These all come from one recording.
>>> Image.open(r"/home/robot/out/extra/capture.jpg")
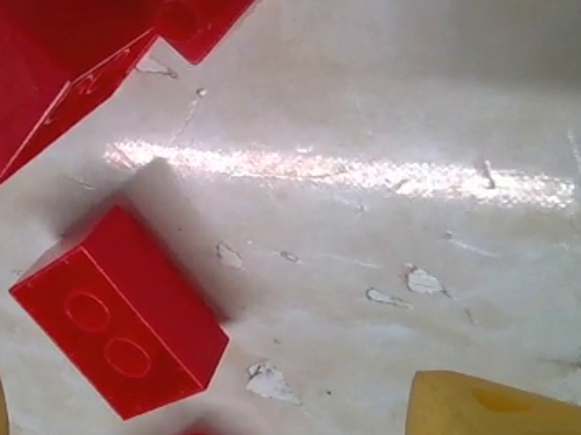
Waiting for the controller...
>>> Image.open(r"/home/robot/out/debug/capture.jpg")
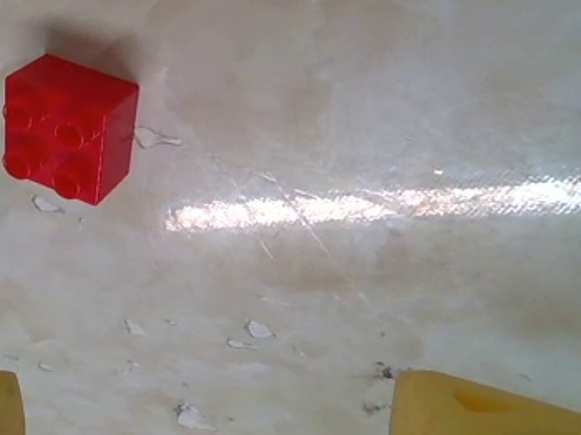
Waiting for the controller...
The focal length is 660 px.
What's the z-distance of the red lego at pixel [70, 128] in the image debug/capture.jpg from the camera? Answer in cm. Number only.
17.4
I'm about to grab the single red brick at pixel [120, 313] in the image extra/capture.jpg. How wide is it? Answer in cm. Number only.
4.9
